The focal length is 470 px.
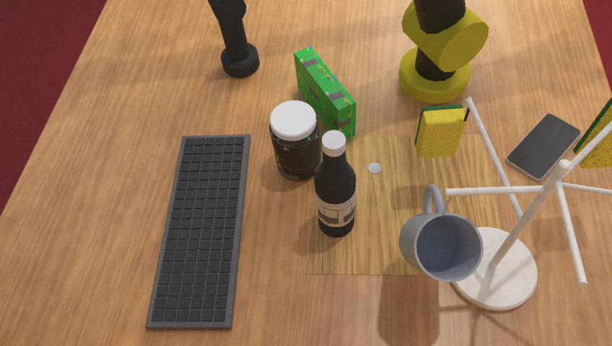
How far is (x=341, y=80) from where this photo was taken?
0.962m

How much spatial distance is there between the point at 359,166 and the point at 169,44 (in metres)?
0.529

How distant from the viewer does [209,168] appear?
33.42 inches

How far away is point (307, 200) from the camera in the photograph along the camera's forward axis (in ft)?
2.683

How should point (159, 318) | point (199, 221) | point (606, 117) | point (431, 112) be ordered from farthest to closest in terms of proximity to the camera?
point (199, 221), point (159, 318), point (431, 112), point (606, 117)

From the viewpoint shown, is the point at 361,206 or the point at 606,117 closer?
the point at 606,117

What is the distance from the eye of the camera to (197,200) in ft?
2.667

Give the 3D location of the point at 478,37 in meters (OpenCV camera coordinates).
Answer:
(0.295, -0.233, 0.809)

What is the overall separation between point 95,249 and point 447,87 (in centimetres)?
68.9

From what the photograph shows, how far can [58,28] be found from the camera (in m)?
2.413

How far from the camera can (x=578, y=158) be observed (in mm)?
520

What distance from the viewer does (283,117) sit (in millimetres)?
743

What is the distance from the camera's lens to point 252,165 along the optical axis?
86.5 cm

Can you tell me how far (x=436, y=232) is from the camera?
0.657 meters

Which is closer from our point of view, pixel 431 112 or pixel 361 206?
pixel 431 112

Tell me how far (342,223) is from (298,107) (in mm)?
195

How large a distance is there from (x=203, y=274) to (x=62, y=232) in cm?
27.8

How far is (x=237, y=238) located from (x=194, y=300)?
11.7 centimetres

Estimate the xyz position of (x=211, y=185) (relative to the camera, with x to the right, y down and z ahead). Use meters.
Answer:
(-0.165, 0.022, 0.827)

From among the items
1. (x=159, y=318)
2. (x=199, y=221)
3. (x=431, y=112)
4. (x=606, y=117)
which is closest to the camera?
(x=606, y=117)

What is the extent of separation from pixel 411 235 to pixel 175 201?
1.392 ft

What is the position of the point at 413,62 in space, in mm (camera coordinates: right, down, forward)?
(210, -217, 927)
